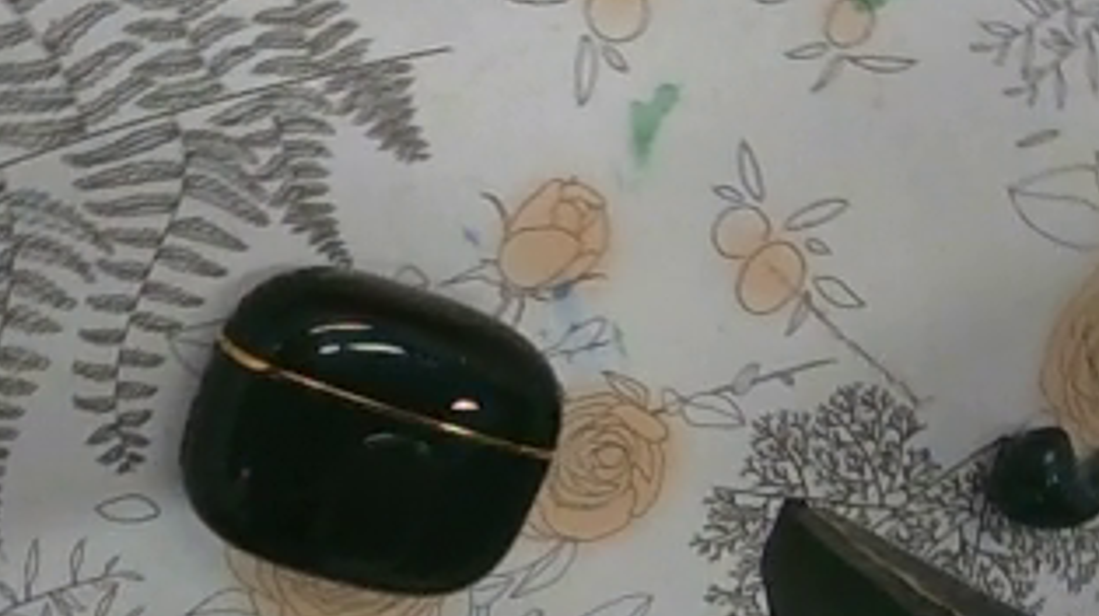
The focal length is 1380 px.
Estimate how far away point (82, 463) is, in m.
0.206
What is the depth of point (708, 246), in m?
0.220
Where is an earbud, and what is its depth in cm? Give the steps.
Pixel: (1044, 484)
Opposite edges: (1049, 527), (1070, 442)
Apparent size = sqrt((1070 - 1049)^2 + (527 - 442)^2) = 88 px
Actual size: about 1.5 cm
Depth = focal length * actual size / apparent size = 1380 * 1.5 / 88 = 23.5 cm
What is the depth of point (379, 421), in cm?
19.1
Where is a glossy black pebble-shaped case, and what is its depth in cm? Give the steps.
Pixel: (376, 425)
Opposite edges: (204, 380), (536, 491)
Apparent size = sqrt((536 - 204)^2 + (491 - 380)^2) = 350 px
Actual size: about 5.0 cm
Depth = focal length * actual size / apparent size = 1380 * 5.0 / 350 = 19.7 cm
